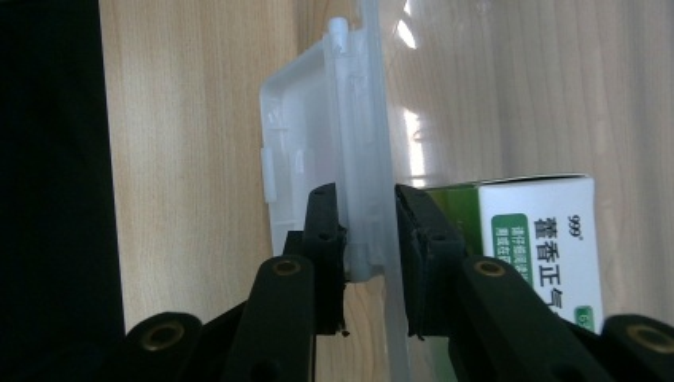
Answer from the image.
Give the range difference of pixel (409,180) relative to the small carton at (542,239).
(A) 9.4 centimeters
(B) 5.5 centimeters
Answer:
A
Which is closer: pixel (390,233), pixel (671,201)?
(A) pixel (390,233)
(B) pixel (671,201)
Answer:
A
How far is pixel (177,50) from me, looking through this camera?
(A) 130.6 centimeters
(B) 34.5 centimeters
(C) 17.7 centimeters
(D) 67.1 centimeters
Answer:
C
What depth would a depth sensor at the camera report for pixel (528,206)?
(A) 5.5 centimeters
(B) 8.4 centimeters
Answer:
B
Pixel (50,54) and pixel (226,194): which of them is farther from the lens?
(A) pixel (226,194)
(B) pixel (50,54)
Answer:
B
